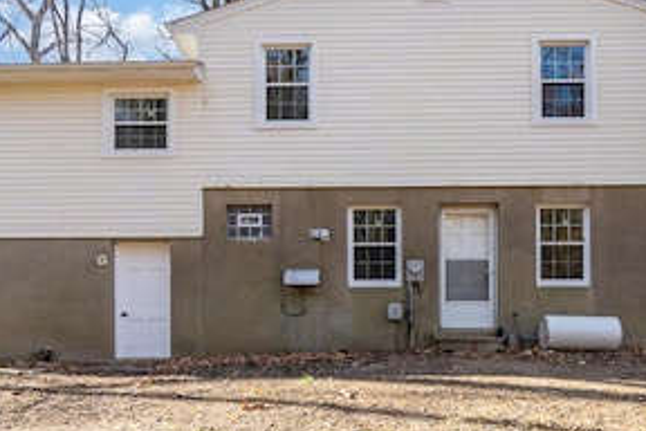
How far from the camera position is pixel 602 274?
10.3 metres

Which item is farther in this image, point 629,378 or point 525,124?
point 525,124

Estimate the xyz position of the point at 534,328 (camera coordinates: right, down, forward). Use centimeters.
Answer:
(350, 187, 1020)

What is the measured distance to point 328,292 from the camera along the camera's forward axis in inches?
420

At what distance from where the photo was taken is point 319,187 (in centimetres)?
1091

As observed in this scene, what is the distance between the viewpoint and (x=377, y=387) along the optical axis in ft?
23.6

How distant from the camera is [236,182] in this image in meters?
11.0

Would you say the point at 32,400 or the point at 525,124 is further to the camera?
the point at 525,124

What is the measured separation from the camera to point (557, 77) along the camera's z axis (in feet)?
35.8

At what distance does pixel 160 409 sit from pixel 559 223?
24.0ft

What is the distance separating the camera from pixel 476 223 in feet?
35.5

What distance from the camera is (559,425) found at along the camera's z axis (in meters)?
5.33

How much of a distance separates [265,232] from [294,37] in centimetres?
326

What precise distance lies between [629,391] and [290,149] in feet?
21.5

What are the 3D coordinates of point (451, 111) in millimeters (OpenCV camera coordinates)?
(2166, -1676, 10909)

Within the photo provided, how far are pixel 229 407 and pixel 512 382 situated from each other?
3.33 metres

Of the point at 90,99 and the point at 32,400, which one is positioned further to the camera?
the point at 90,99

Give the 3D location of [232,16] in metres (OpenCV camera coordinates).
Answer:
(-1.47, -3.22, 11.49)

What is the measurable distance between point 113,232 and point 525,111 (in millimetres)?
7152

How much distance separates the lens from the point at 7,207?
11.3 meters

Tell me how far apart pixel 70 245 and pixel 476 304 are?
22.5ft
